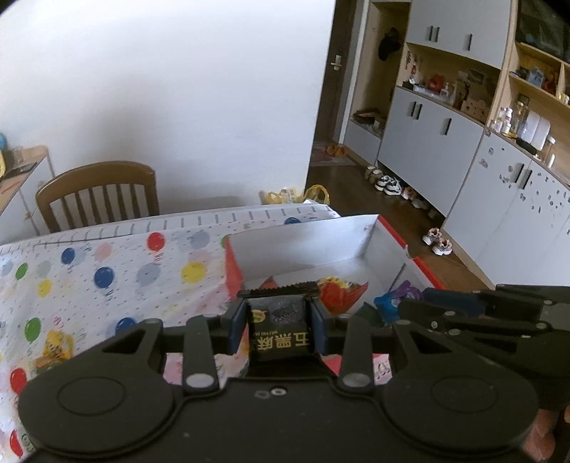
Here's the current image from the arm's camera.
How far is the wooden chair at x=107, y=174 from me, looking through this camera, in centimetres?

67.6 centimetres.

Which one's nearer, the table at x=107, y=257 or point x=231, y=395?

Point x=231, y=395.

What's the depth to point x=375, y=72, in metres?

2.366 metres.

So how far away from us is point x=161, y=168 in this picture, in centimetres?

108.4 centimetres.

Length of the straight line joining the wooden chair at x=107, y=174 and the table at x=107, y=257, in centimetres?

38.9 centimetres.

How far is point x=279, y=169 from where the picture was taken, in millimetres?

1308 millimetres.

